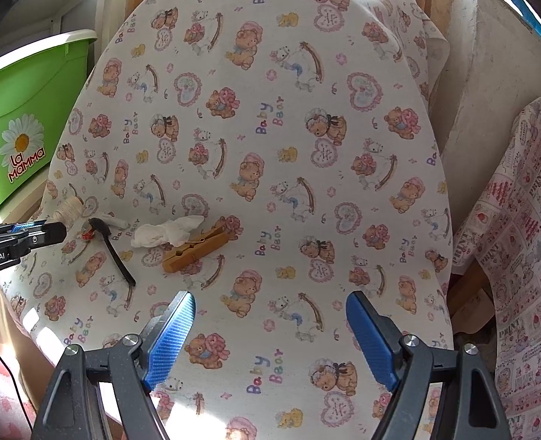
Operator: What's the distance to the clothespin at pixel 194,250 from the camera position?
Robot: 207 millimetres
Operator: Report the depth difference of the crumpled tissue at pixel 166,230 with respect to the spot at 404,364.
Robot: 165 millimetres
Operator: I'm trying to figure out how much farther back the spot at 457,262 is than the spot at 377,97. Any idea?
Robot: 103 millimetres
Operator: What's the camera depth reading for the spot at 267,213?
Robot: 242 millimetres
Operator: Is it the case that the spot at 357,364 lies farther from the camera than the spot at 211,168?
Robot: no
Operator: The clothespin at pixel 194,250 to the spot at 457,262, how far?
Robot: 378 millimetres
Operator: How far away does the spot at 327,163 sit from the point where this was shot?
Robot: 214 millimetres
Operator: Compute the norm of the vector from the crumpled tissue at pixel 166,230 to the spot at 211,168.
Robot: 81 millimetres
